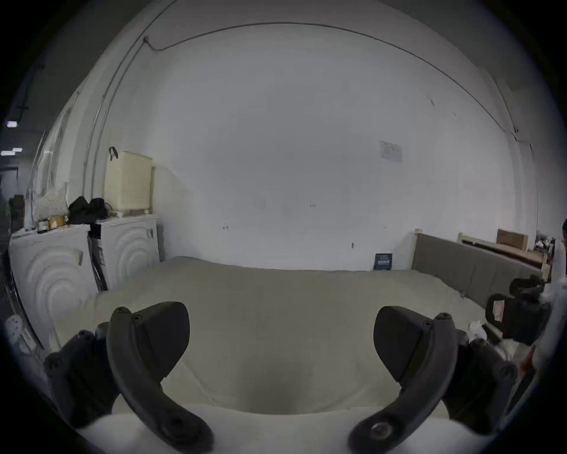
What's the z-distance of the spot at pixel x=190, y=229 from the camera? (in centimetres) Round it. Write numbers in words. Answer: one hundred twenty-two centimetres
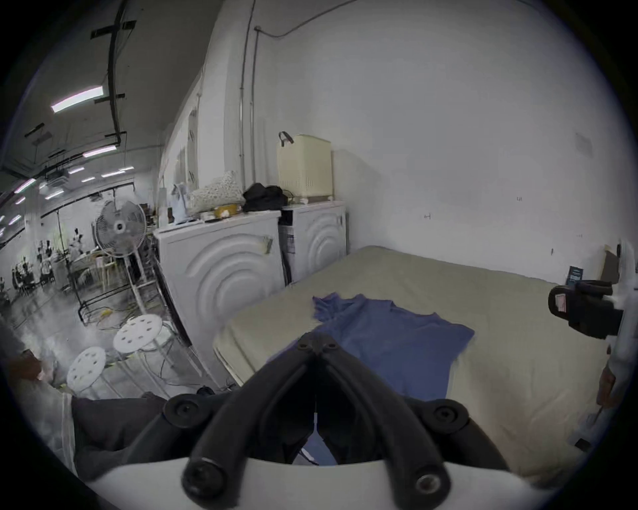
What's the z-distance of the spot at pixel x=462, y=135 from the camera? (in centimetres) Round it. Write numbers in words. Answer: seventy-nine centimetres
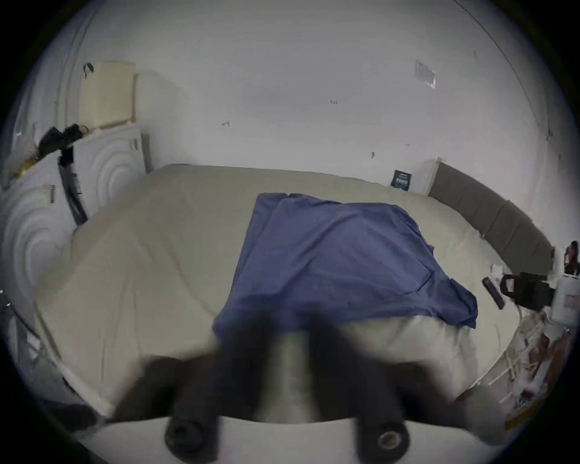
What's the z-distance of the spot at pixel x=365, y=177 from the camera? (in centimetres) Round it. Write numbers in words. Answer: one hundred ten centimetres
